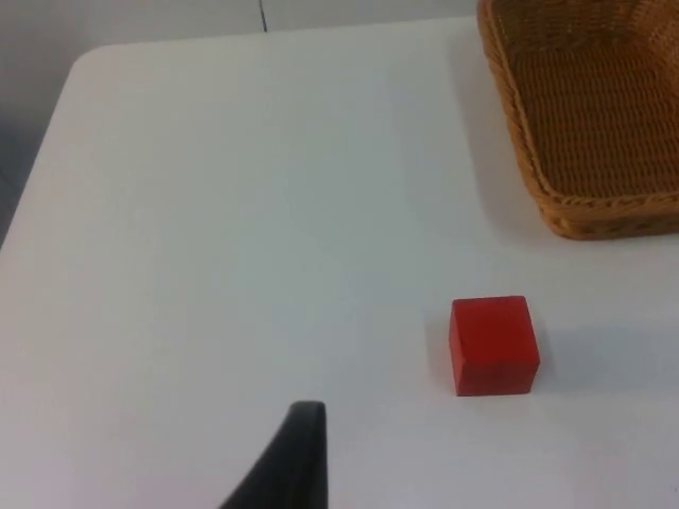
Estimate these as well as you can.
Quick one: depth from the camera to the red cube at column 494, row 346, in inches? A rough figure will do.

Around 16 in.

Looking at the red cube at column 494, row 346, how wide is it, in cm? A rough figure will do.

About 6 cm.

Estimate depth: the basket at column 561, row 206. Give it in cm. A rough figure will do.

46 cm, roughly.

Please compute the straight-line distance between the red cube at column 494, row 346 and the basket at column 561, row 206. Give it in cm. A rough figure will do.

It's about 12 cm.

